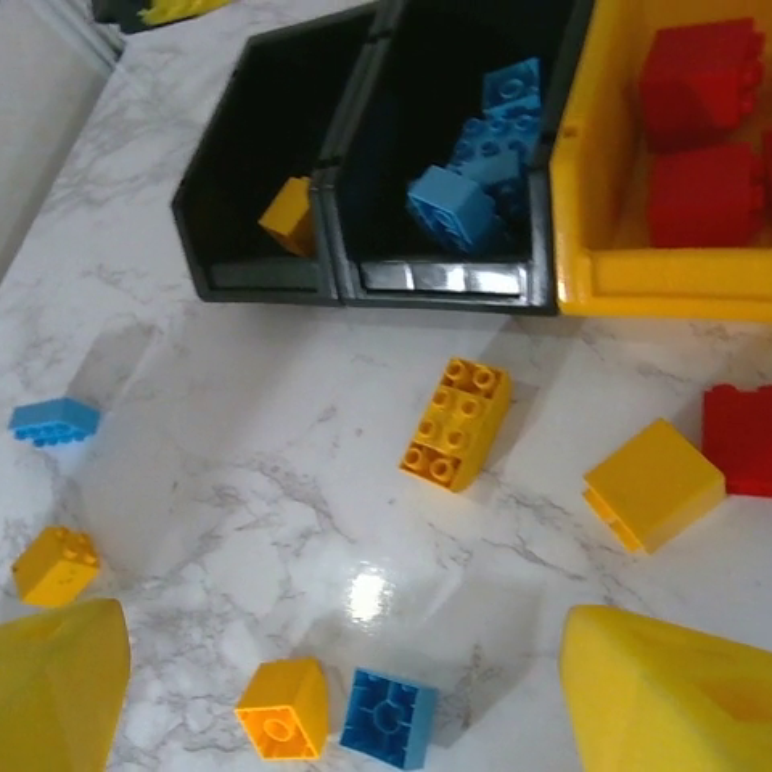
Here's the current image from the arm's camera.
[request] If the arm must stay on the far side of the red brick at <753, 439> from the orange brick at <55, 565>, which side of the red brick at <753, 439> should it be on, left or right?
[reply] Right
[request] Were the yellow block at <652, 483> dragged directly toward the gripper, would it drift right or left in this view?
[reply] Left
[request] If a sensor reports each object's distance from the lens in meters, which reading would be higher, the orange brick at <55, 565> or the yellow block at <652, 483>?
[reply] The orange brick
[request] If one person said the yellow block at <652, 483> is left of the yellow six-stud brick at <457, 422> and another said the yellow six-stud brick at <457, 422> is left of the yellow block at <652, 483>, which claim would be right, the second claim or the first claim?
[reply] The second claim
[request] Using only one horizontal arrow key, which one, left or right, walks a crosshair from the red brick at <753, 439> onto the orange brick at <55, 565>?
[reply] Left
